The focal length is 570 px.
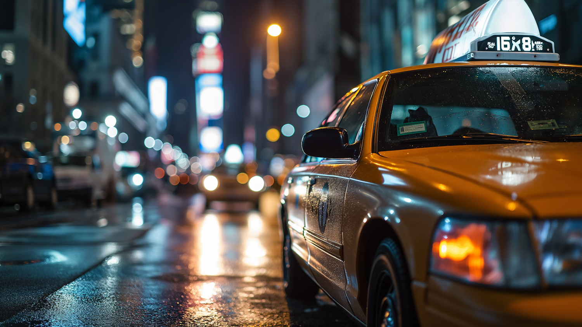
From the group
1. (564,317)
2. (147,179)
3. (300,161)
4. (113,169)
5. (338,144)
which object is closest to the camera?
(564,317)

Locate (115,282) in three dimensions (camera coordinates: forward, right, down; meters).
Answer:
(5.65, -1.74, 1.18)

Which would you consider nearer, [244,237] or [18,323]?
[18,323]

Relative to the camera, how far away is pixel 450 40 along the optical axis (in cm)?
544

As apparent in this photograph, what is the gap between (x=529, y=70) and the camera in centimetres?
376

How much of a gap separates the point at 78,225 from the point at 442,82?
31.5 feet

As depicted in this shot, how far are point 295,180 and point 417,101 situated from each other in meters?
1.77

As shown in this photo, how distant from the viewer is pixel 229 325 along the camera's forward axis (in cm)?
410

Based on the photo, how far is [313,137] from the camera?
11.4 ft

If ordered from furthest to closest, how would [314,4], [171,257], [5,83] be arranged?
[314,4]
[5,83]
[171,257]

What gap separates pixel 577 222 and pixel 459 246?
1.29 ft

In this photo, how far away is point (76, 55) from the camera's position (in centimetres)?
7525

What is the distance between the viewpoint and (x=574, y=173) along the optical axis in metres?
2.23

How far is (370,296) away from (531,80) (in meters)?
1.87

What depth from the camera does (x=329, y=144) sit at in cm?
349

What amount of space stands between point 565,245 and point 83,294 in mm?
4236

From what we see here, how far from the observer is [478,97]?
3.51 metres

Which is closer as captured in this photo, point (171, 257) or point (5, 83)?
point (171, 257)

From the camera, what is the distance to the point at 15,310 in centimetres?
431

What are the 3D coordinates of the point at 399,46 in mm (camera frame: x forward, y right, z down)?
(26125, 4999, -5364)

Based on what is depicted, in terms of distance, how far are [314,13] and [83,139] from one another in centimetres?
3964

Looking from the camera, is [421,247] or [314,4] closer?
[421,247]

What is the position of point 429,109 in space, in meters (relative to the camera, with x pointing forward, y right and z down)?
(3.47, 0.85, -0.33)
